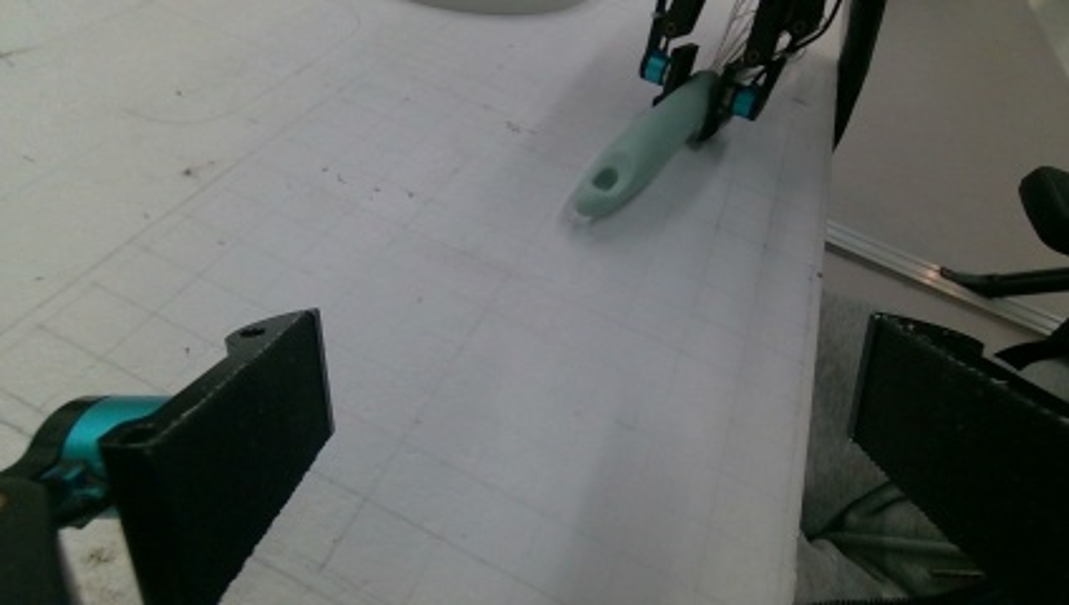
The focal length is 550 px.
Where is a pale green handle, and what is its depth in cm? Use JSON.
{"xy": [639, 152], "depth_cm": 25.1}
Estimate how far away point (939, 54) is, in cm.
211.5
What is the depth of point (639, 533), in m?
0.163
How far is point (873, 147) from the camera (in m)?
1.557
